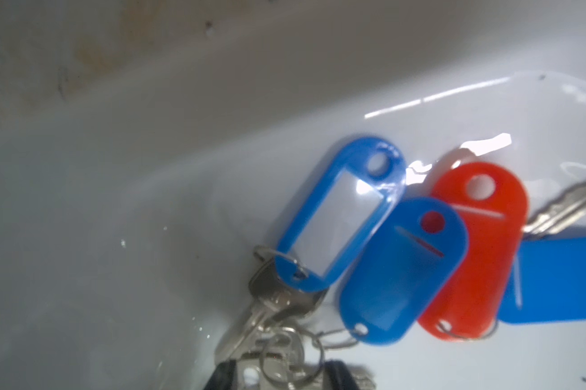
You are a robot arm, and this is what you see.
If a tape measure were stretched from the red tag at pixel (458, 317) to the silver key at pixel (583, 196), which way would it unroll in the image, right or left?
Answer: right
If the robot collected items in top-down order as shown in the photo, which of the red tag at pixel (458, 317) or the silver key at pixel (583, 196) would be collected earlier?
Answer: the silver key
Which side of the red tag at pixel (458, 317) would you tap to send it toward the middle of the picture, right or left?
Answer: right
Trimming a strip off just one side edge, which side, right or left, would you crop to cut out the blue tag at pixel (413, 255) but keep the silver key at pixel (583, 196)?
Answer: left
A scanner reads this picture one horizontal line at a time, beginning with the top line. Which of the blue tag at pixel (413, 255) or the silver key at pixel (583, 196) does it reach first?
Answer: the silver key
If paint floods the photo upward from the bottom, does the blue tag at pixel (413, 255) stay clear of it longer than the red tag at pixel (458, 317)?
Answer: yes
